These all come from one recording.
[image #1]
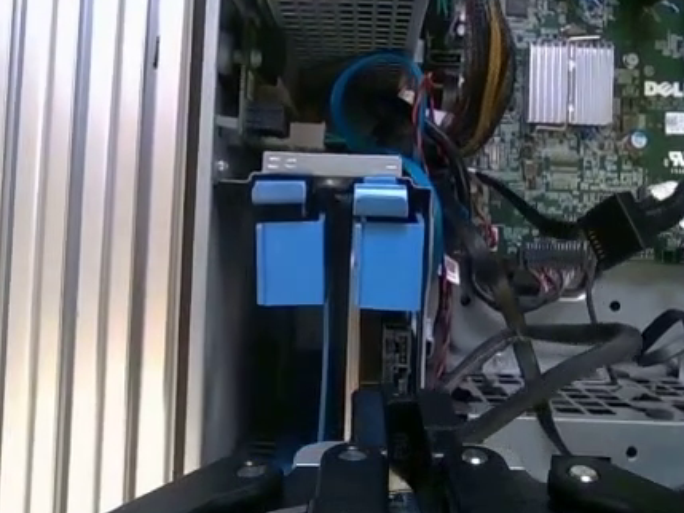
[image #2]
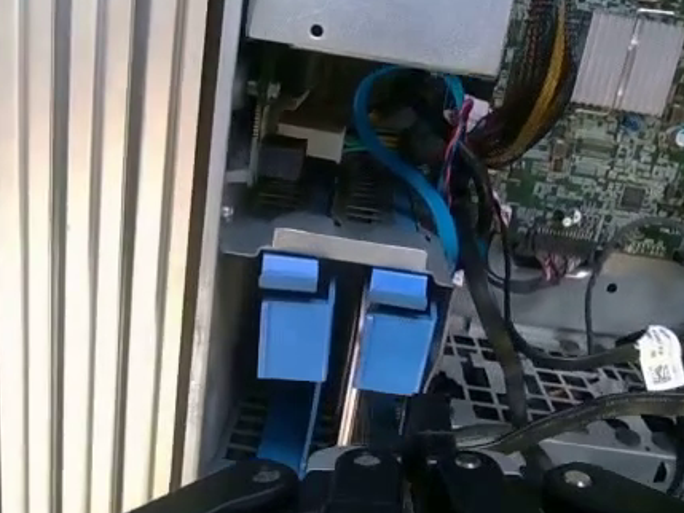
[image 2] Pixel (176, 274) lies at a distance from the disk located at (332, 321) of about 18.8 centimeters.
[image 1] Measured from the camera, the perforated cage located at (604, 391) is 30.0 centimeters away.
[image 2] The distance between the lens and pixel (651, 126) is 29.4 centimeters.
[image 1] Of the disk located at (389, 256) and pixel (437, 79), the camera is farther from pixel (437, 79).
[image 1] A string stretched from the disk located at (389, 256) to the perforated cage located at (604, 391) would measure 16.4 centimeters.
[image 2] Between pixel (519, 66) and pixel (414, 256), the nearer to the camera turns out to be pixel (414, 256).
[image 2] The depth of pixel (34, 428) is 39.4 centimeters.
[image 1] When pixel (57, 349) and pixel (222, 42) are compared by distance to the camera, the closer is pixel (222, 42).
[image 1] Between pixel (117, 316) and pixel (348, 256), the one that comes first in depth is pixel (348, 256).
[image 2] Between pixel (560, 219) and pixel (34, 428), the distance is 33.4 centimeters.
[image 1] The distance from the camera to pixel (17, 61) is 35.8 centimeters.
